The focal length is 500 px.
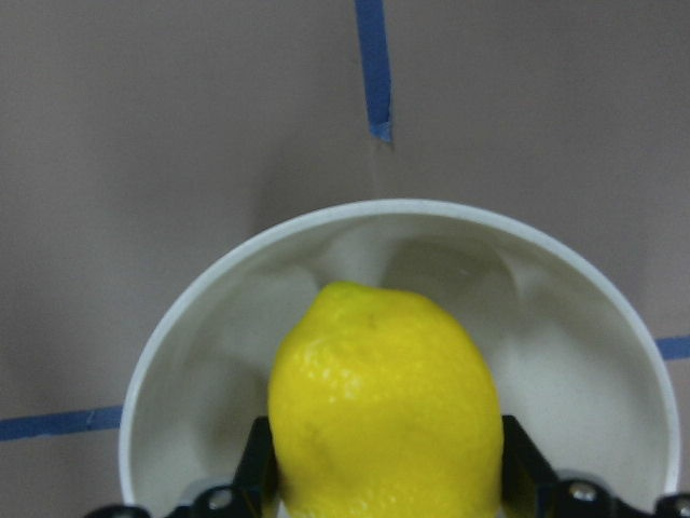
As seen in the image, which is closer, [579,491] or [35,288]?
[579,491]

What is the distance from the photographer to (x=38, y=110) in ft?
0.61

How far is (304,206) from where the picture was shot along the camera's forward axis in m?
0.19

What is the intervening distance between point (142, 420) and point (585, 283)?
144mm

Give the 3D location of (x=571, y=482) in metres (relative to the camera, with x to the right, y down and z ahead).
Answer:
(0.050, 0.049, 0.111)

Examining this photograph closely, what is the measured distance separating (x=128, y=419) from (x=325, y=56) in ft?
0.44

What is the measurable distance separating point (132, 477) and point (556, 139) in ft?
0.59

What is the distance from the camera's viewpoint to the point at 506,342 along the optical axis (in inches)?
7.51

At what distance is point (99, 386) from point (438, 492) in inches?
5.87

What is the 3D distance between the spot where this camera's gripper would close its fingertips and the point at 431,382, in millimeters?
35

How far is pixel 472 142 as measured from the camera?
7.31 inches

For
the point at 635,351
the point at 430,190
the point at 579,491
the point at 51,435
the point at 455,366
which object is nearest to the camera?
the point at 579,491

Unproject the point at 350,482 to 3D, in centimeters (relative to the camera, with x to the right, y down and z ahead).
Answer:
(0.1, 6.1, 13.7)

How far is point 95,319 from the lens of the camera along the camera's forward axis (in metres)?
0.20

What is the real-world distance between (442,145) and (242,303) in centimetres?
9.3

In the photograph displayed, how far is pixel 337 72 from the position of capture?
7.12 inches

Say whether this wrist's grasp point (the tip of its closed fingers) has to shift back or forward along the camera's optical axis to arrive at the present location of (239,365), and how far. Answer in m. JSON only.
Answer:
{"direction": "forward", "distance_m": 0.024}

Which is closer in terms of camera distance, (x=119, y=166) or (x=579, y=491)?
(x=579, y=491)

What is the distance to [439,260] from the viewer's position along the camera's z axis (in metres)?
0.18

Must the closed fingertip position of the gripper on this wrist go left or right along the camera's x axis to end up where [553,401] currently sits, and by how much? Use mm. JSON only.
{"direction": "right", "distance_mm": 64}

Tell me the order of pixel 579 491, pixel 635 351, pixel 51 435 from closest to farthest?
pixel 579 491, pixel 635 351, pixel 51 435

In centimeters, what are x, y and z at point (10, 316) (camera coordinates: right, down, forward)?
(-13.8, 2.3, 20.4)

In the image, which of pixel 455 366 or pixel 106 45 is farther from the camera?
pixel 106 45

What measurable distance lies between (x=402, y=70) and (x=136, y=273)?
129mm

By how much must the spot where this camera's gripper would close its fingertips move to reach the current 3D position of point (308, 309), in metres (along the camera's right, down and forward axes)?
(-0.025, -0.041, 0.008)

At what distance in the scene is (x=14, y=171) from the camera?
0.627 ft

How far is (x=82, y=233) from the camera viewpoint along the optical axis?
0.644 ft
